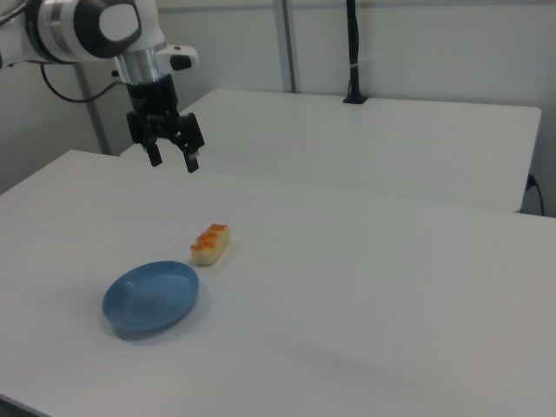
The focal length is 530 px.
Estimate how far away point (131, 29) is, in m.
0.755
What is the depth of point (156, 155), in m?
0.969
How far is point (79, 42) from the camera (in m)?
0.713
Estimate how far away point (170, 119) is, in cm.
87.6
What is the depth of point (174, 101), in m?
0.877
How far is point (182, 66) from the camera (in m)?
0.842
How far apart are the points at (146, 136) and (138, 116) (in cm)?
3.9
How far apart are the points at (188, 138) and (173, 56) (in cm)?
13.1
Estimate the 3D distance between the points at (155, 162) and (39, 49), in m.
0.280
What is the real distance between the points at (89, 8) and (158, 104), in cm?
19.1
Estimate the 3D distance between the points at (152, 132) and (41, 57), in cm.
21.3
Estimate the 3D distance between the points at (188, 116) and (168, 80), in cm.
6.7
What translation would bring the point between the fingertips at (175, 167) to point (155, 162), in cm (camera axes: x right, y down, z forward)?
-3.9, -1.1, 1.8
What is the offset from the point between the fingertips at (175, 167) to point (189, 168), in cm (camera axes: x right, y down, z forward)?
3.3, 0.6, -3.8
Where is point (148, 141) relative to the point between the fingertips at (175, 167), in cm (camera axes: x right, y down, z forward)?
-4.4, -4.5, -1.9
